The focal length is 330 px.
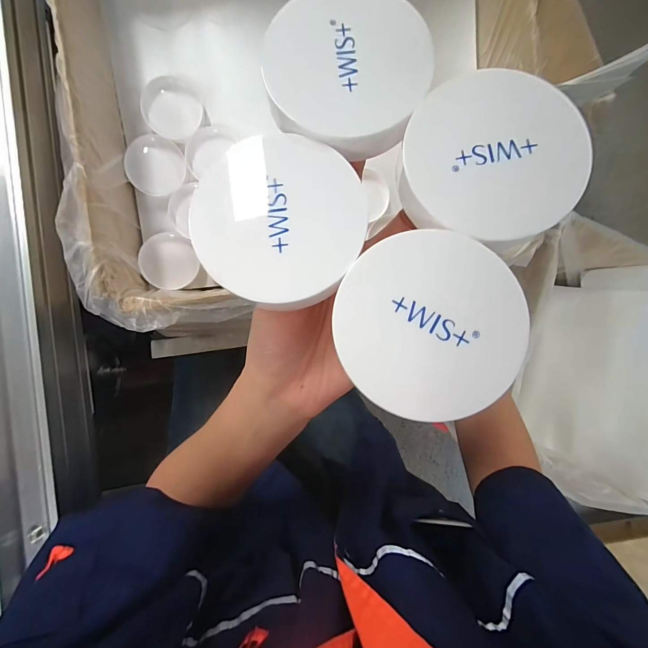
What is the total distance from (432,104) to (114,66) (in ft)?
1.616

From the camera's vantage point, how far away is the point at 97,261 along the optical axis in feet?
1.162

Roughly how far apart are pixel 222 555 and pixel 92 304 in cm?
29.0

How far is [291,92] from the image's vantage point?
0.142 m

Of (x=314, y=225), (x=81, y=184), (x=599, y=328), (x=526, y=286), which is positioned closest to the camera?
(x=314, y=225)

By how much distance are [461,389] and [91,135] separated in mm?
451

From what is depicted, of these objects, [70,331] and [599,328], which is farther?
[599,328]

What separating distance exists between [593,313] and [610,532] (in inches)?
34.87

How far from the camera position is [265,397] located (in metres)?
0.187

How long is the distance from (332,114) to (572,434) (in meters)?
0.945

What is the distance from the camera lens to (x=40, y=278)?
374 millimetres

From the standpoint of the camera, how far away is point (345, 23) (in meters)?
0.148

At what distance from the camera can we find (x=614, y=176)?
1.299 meters

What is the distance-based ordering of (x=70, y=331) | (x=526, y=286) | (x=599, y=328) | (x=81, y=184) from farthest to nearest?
1. (x=599, y=328)
2. (x=526, y=286)
3. (x=70, y=331)
4. (x=81, y=184)

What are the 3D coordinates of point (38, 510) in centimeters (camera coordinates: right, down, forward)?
(-30.1, 19.7, 34.3)

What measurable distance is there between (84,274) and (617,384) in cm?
103.9

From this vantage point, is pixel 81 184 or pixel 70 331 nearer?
pixel 81 184

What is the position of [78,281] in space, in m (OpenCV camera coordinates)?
(-0.269, -0.046, 0.357)

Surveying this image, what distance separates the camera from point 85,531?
222mm

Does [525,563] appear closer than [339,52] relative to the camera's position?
No

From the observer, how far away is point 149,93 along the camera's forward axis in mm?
434

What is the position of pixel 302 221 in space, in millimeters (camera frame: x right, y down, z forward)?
(-9, -44, 141)

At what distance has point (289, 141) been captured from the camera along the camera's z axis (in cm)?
14.4
